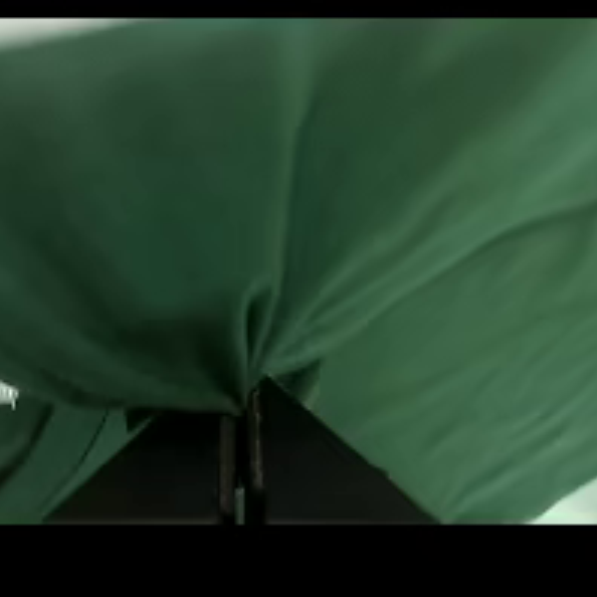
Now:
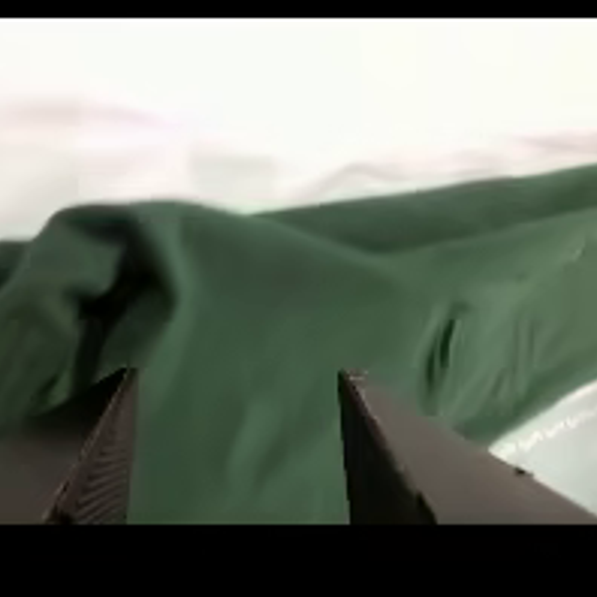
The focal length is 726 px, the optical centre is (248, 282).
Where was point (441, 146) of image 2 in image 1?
out of view
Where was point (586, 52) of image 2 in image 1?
out of view
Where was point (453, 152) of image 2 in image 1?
out of view
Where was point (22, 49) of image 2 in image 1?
out of view
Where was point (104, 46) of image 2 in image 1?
out of view
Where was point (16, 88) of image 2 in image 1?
out of view
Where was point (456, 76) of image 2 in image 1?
out of view
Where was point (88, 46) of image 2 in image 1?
out of view
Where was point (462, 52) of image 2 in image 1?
out of view
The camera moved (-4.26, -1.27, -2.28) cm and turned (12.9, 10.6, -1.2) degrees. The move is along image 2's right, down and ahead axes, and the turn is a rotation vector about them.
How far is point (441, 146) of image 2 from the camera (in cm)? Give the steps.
Match in image 1: out of view, so can't triangulate
Estimated depth ~ 32.5 cm
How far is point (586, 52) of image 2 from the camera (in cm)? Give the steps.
Match in image 1: out of view, so can't triangulate
Estimated depth ~ 39.4 cm
